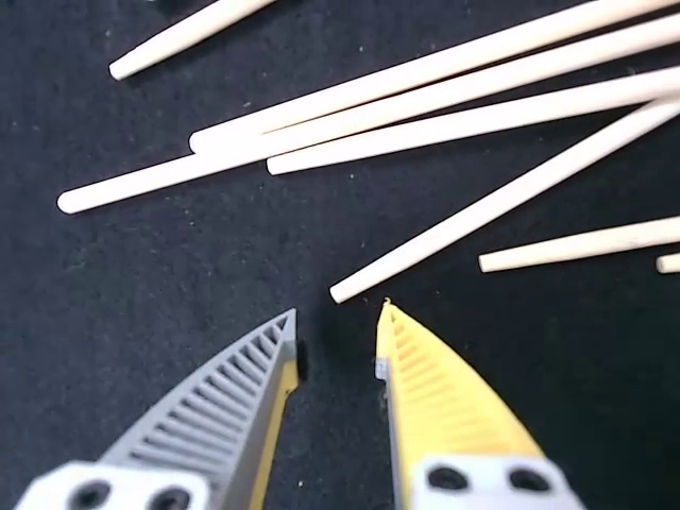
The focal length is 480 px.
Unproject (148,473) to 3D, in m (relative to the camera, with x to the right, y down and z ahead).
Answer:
(-0.026, 0.033, 0.071)

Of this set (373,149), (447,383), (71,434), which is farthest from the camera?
(71,434)

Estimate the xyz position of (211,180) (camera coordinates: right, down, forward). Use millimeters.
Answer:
(-31, -18, 129)

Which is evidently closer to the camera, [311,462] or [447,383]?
[447,383]

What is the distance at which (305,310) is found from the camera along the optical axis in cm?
12.9

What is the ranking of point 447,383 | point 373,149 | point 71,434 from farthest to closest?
point 71,434 → point 373,149 → point 447,383

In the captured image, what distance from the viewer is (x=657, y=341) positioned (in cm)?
11.8

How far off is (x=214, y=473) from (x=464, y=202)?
0.08 meters

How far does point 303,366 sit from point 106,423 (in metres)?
0.06

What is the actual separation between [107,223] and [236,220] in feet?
0.12

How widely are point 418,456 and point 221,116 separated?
0.09 meters

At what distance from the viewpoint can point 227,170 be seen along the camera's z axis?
0.13 meters

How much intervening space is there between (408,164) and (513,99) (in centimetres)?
2.9

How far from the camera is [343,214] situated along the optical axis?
0.12 meters

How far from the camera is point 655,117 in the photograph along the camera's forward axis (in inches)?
4.39

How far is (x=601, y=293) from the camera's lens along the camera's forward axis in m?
0.12

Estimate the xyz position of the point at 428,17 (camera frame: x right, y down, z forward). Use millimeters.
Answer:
(24, -56, 118)

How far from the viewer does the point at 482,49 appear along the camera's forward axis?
0.372ft

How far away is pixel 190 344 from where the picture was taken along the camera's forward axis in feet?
0.44

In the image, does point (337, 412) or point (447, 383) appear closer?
point (447, 383)

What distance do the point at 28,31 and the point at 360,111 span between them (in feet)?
0.31

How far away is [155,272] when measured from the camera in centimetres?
13.4
